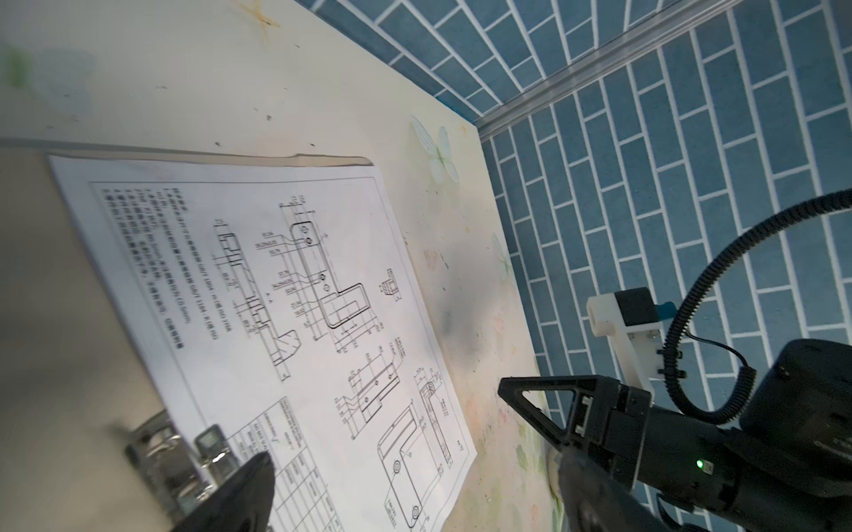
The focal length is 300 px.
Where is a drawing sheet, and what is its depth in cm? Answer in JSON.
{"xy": [300, 299], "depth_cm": 19.1}
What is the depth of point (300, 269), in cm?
19.5
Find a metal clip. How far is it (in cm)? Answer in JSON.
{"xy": [184, 460], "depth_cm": 12.8}
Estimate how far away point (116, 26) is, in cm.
14.2
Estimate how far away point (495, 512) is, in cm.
35.0
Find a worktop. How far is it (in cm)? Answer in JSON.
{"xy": [231, 69], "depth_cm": 18.5}
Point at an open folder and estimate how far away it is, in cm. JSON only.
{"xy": [69, 322], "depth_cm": 11.0}
